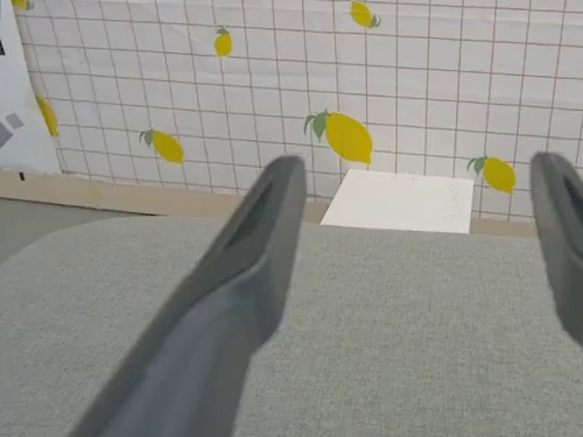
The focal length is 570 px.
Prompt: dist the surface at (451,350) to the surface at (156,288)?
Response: 8.1 in.

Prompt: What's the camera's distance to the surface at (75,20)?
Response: 39.1 in.

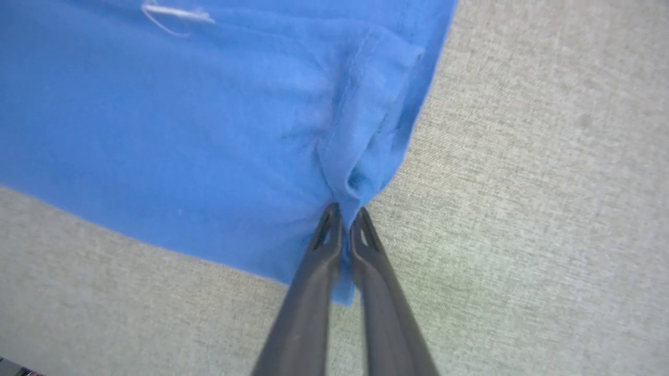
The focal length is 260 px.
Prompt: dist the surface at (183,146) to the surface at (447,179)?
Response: 3.9 in.

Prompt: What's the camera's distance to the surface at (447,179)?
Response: 3.8 in.

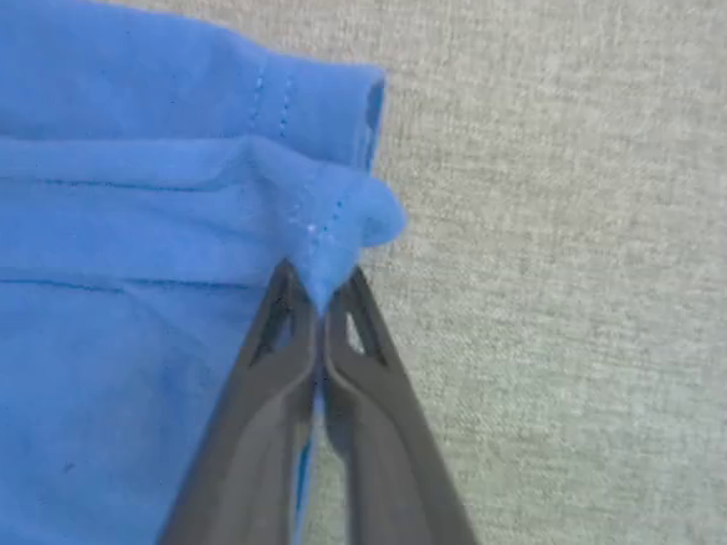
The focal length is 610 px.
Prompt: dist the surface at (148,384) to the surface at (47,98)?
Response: 2.1 in.

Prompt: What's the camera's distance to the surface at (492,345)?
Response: 4.8 in.

